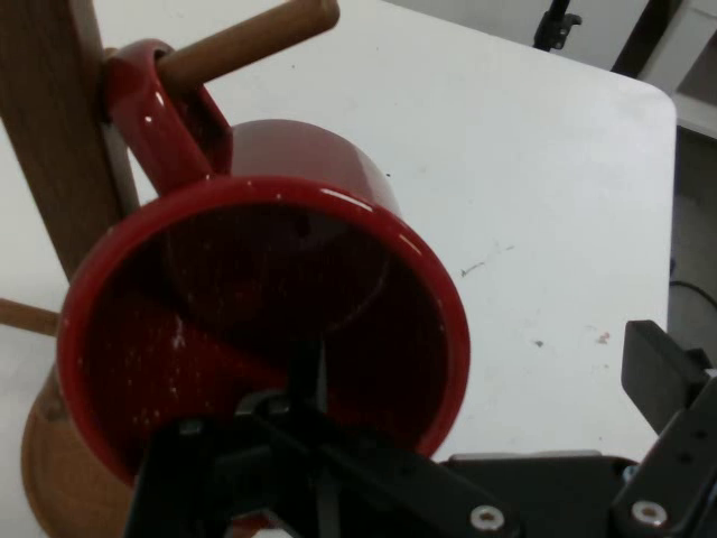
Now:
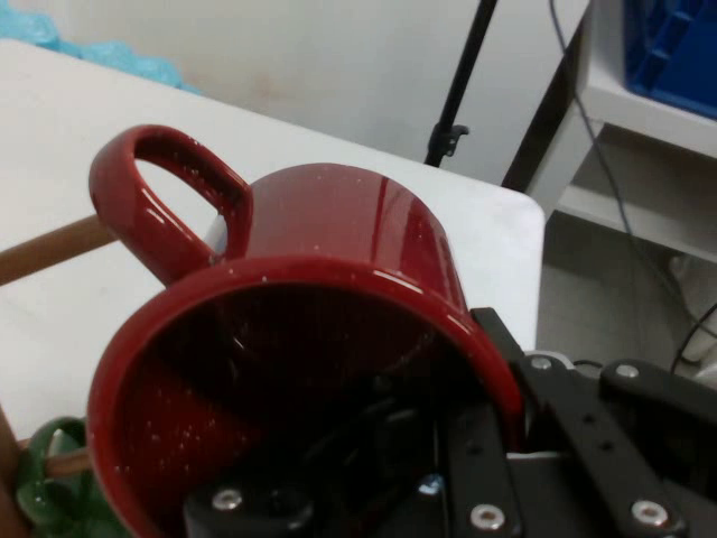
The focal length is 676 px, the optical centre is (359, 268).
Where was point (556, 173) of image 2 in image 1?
[662, 77]
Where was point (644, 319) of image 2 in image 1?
out of view
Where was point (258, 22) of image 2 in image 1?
out of view
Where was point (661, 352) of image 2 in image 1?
out of view
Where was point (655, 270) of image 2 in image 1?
out of view
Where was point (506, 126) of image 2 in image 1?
[612, 22]
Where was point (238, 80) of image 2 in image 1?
out of view
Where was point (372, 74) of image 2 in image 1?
out of view
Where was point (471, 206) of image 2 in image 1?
[593, 97]
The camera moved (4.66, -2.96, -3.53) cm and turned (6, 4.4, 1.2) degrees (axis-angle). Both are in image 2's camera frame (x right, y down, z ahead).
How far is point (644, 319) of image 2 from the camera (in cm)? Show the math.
Same point in image 1: out of view, so can't triangulate
Depth by eye ≈ 131.6 cm
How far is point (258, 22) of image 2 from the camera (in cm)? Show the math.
Same point in image 1: out of view, so can't triangulate
Depth by eye ≈ 98.5 cm
